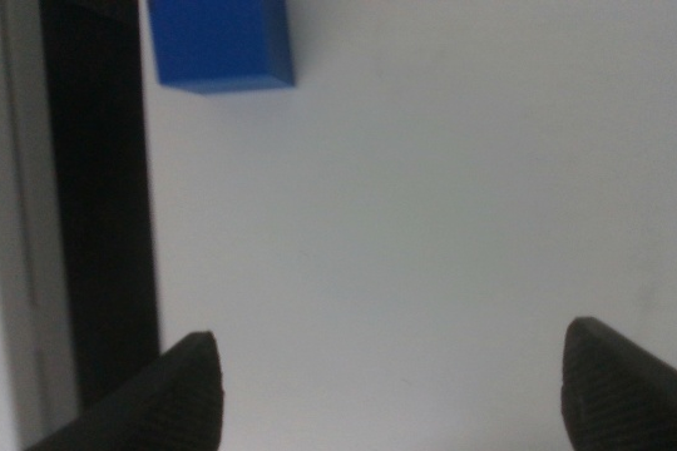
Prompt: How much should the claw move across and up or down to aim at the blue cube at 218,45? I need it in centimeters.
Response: left 7.0 cm; up 5.7 cm

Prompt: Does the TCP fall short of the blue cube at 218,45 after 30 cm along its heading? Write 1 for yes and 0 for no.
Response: 0

